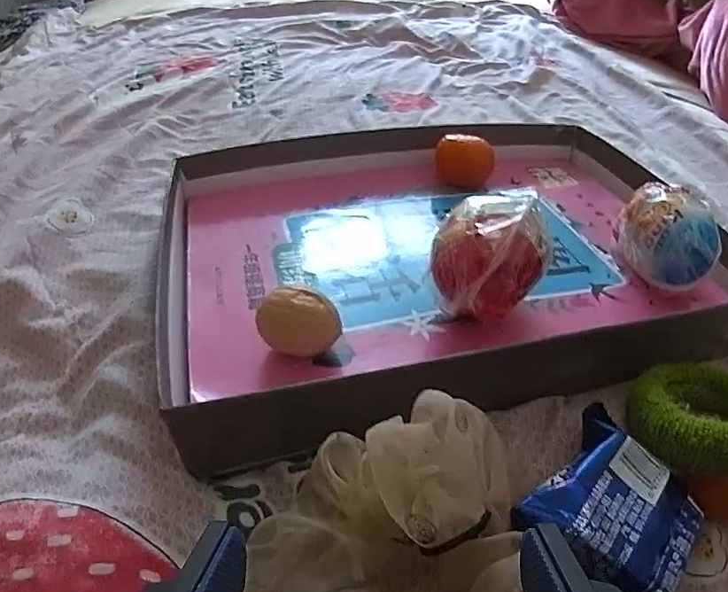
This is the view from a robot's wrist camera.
Distance of pixel (491, 178) from the lens (inches)? A rough figure will do. Tell me briefly.
Pixel (491, 178) has a depth from the camera of 15 inches.
Would you say pixel (375, 375) is behind pixel (274, 253), depth-wise, from the camera's view?
no
Pixel (106, 247) is how far from the camera (inches)? A rough figure will do. Tell me briefly.
Pixel (106, 247) sits 12 inches from the camera.
